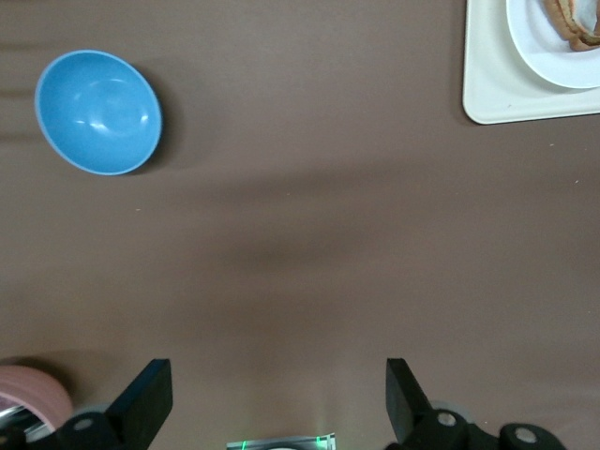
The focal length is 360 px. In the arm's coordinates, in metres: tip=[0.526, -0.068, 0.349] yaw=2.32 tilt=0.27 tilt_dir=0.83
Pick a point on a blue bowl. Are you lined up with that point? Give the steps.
Blue bowl: pixel (97, 107)
Spot straight below the gripper: (288, 184)
Offset right in the image ≈ -0.229 m
Offset up in the image ≈ 0.105 m
Image right, in the arm's axes = (cos(yaw), sin(yaw)) = (cos(2.32), sin(2.32)) = (-0.681, 0.732)
Image up, in the arm's axes = (-sin(yaw), cos(yaw)) = (-0.732, -0.681)
Move = offset right × image right + offset up × image up = -0.229 × (-0.681, 0.732) + 0.105 × (-0.732, -0.681) = (0.079, -0.239) m
New position = tip + move = (0.526, -0.068) + (0.079, -0.239) = (0.605, -0.307) m
Length of the move = √(0.079² + (-0.239)²) = 0.252 m
Lined up (within 0.02 m)? 0.252 ≥ 0.02, so no
